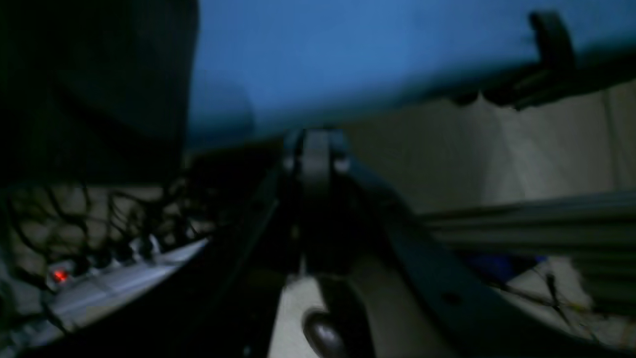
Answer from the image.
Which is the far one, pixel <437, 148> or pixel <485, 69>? Pixel <437, 148>.
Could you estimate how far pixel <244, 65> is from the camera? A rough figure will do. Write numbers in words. Twenty centimetres.
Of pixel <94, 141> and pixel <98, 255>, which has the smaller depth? Pixel <94, 141>.
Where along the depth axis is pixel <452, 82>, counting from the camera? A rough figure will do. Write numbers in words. Twenty-five centimetres.
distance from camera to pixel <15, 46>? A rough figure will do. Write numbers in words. Fourteen centimetres.
